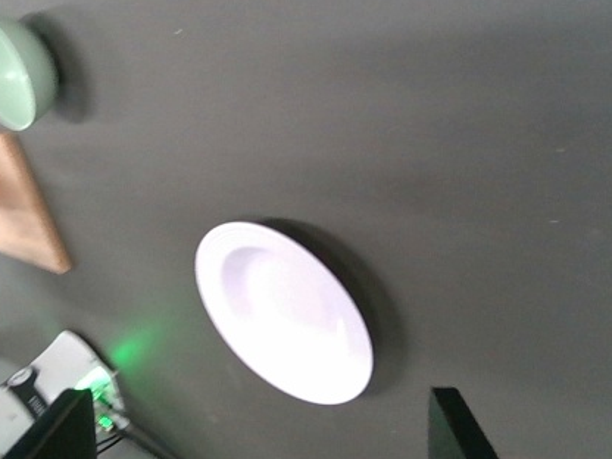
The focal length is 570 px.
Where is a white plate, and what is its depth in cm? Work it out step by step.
Position in the image: (278, 308)
Edges: (205, 235), (360, 390)
Size in pixels = √((360 − 205)² + (390 − 235)²) = 219 px
True size ≈ 21.5 cm
Distance = focal length × true size / size in pixels = 570 × 21.5 / 219 = 56.0 cm
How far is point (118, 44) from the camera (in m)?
0.578
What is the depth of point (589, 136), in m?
0.345
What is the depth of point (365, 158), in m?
0.455
